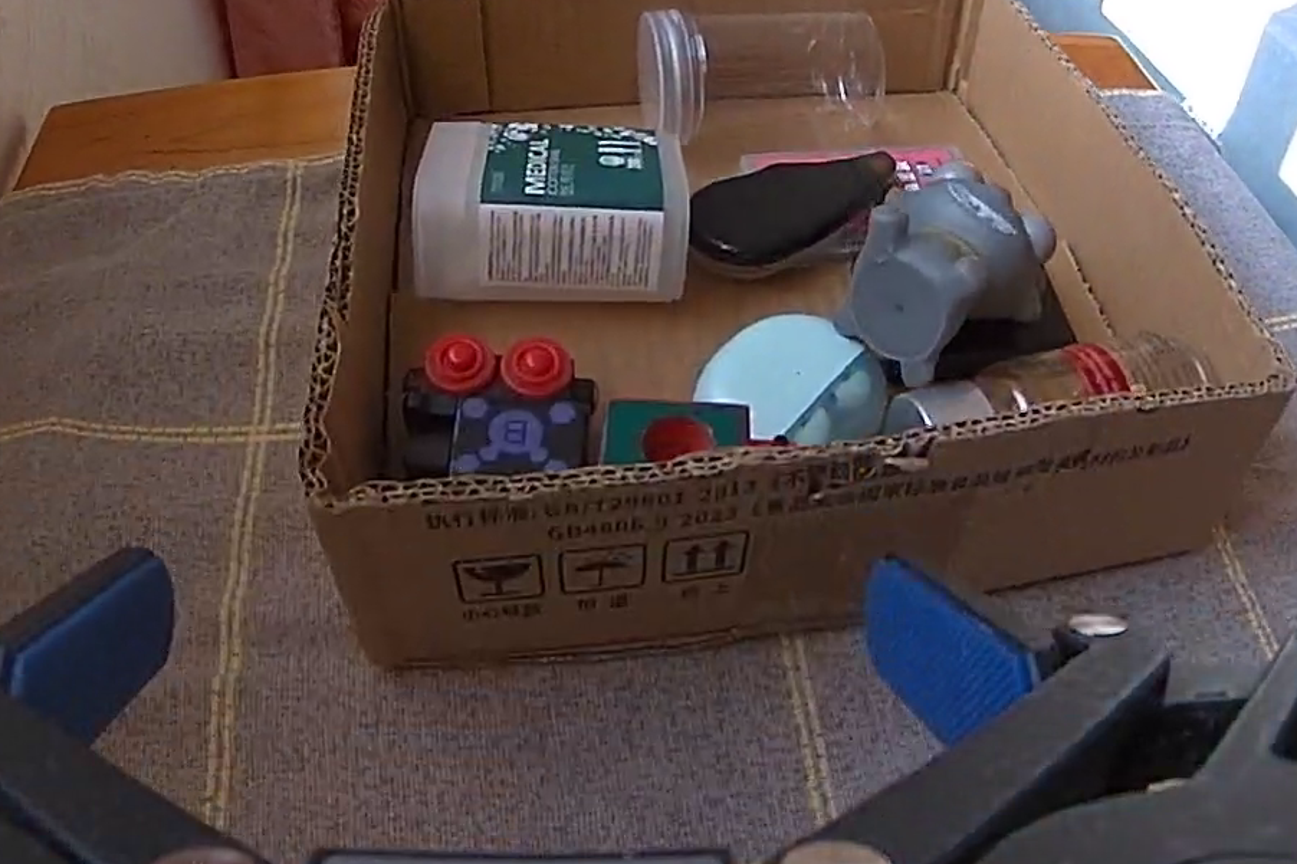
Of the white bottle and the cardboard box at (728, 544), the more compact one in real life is the white bottle.
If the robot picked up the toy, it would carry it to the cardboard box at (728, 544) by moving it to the left in the frame.
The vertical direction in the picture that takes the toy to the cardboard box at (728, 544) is down.
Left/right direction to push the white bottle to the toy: right.
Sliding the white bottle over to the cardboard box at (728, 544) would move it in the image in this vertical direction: down.
